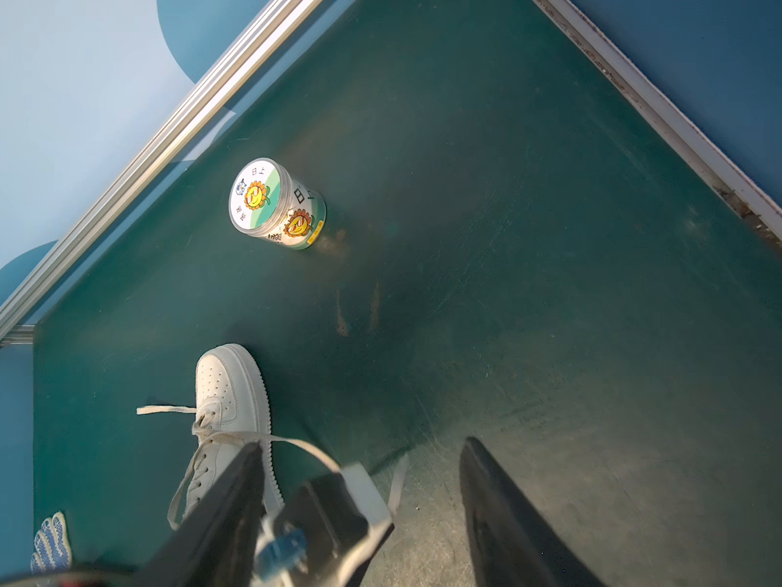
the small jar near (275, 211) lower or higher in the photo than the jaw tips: Higher
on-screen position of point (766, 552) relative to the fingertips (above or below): Below
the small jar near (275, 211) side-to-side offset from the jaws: 0.082 m to the left
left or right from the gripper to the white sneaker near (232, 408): Left
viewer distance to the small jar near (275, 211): 0.356 m
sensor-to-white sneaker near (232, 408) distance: 0.379 m
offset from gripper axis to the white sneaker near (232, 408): 0.137 m to the left / 0.218 m down
